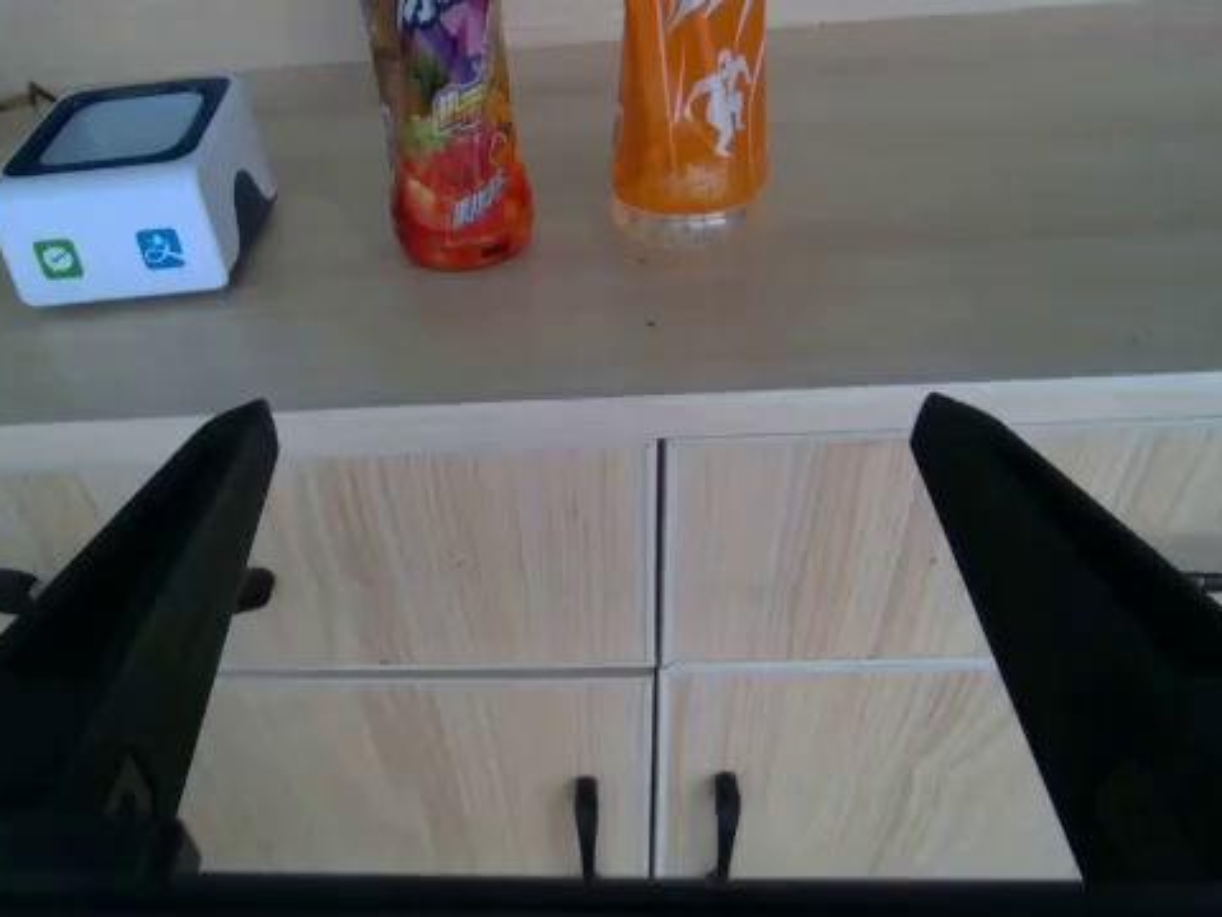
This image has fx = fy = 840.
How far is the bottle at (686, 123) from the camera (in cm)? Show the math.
True size ≈ 5.9 cm
Edge pixels: (619, 123), (765, 123)
Apparent size = 765 - 619 = 146 px
Depth = focal length × true size / apparent size = 840 × 5.9 / 146 = 33.9 cm
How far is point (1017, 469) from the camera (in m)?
0.103
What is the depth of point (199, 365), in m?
0.315
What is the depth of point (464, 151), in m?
0.330
